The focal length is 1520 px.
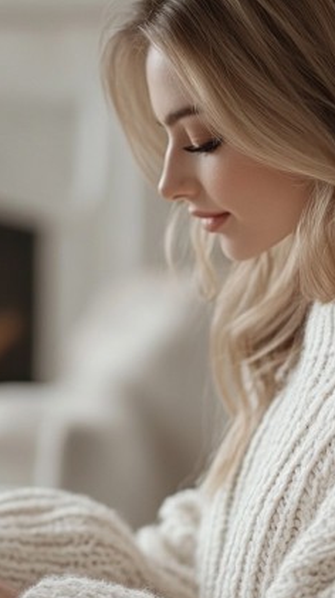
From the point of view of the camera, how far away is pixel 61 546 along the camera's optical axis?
1123mm

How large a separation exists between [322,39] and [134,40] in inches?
8.2

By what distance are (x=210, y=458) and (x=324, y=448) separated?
35cm

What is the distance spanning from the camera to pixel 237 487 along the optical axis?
112 cm

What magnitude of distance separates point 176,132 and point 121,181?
2.91 m

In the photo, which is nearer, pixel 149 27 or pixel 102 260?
pixel 149 27

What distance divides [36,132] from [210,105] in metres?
3.11

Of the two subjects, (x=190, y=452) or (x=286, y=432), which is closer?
(x=286, y=432)

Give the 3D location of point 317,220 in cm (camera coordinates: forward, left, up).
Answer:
(105, -10, 5)

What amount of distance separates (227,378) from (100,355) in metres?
1.77

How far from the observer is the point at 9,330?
417 cm

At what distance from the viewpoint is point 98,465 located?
241 cm

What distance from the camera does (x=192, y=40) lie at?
3.37 feet

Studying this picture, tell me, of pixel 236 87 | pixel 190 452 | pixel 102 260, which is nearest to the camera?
pixel 236 87

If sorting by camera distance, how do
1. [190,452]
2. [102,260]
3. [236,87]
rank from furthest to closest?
1. [102,260]
2. [190,452]
3. [236,87]

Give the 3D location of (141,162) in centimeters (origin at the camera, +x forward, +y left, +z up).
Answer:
(130, 2, 12)

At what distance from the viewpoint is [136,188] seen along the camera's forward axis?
3.91 meters

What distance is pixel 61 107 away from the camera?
4.08m

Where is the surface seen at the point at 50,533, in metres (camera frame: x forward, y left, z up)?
(1.13, 0.09, -0.18)

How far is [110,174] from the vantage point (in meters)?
3.99

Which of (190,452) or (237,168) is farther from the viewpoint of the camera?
(190,452)

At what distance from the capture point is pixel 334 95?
39.8 inches

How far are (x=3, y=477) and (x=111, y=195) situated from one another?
1.23 meters
